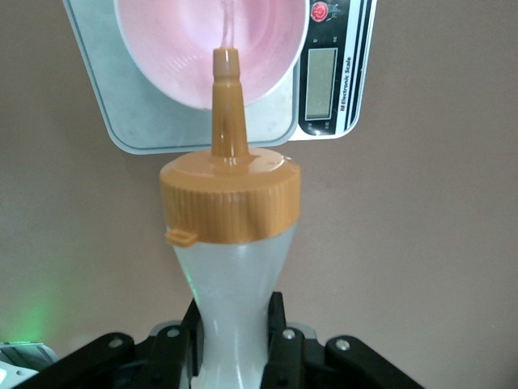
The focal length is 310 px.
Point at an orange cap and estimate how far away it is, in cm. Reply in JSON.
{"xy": [229, 194], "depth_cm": 9.3}
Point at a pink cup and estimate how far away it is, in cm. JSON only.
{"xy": [171, 36], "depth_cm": 16.1}
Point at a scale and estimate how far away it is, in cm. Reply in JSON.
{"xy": [316, 104], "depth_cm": 25.0}
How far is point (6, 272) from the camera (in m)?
0.37
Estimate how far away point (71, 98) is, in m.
0.26
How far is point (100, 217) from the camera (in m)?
0.33
